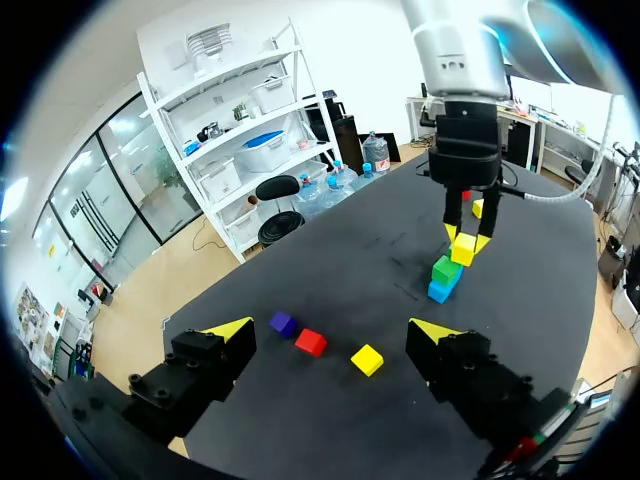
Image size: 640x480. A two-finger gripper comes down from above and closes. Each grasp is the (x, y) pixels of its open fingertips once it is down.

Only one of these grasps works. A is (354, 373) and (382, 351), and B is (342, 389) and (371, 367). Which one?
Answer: A

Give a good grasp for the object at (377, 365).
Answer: [[354, 375], [381, 349]]

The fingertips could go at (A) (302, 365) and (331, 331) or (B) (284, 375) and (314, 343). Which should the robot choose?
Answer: A

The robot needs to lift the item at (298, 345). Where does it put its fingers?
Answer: [[306, 361], [323, 331]]

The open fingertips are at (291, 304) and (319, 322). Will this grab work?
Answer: No

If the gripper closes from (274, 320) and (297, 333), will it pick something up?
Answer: Yes

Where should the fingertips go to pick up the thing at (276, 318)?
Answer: [[272, 336], [294, 313]]

